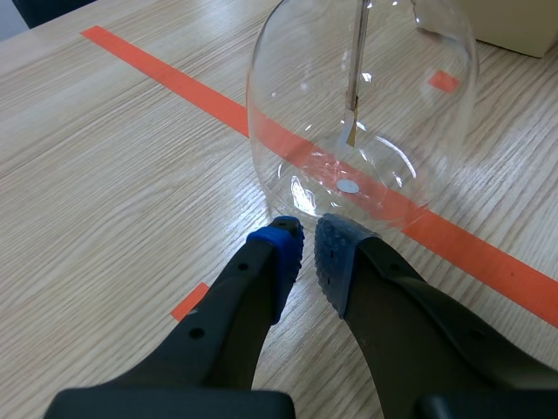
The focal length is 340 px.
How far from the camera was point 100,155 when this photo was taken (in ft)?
0.732

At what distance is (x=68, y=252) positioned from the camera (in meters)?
0.179

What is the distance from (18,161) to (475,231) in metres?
0.282

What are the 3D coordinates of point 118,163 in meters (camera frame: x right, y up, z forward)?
(-0.104, 0.034, 0.217)

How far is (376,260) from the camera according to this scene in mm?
92

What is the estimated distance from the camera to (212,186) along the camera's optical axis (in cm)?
19.6

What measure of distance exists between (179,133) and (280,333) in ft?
0.491

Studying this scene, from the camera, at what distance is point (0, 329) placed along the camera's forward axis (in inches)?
6.18

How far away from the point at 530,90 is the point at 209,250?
224mm

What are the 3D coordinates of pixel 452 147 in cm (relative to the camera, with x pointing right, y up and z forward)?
(9.8, 4.0, 19.5)

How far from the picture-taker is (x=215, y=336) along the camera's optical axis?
66 millimetres

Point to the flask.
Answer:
(363, 104)

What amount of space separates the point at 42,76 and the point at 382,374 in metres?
0.352

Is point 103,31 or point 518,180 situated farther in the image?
point 103,31

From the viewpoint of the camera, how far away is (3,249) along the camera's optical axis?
0.185 metres

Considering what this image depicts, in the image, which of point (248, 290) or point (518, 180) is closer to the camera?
point (248, 290)

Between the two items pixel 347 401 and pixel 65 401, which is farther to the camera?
pixel 347 401

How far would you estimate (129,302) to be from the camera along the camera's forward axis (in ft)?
0.521

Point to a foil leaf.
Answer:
[351,118]
